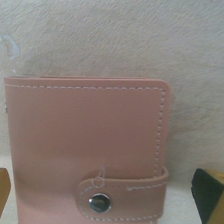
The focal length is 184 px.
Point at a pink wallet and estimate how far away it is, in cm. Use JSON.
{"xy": [87, 140], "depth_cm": 7.7}
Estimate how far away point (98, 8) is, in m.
0.087
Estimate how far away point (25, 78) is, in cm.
7.6
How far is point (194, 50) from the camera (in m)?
0.083
